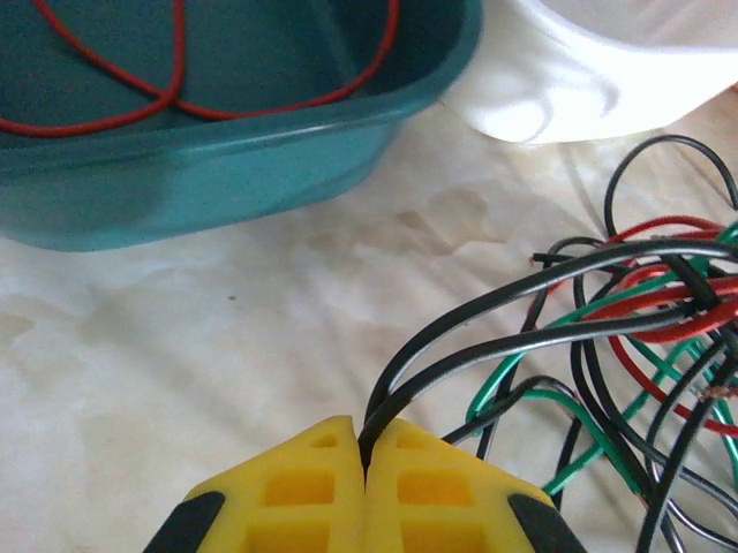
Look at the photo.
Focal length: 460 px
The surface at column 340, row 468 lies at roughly 7.2 centimeters from the camera.
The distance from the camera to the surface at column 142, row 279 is 14.2 centimeters.
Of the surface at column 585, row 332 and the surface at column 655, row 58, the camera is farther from the surface at column 655, row 58.
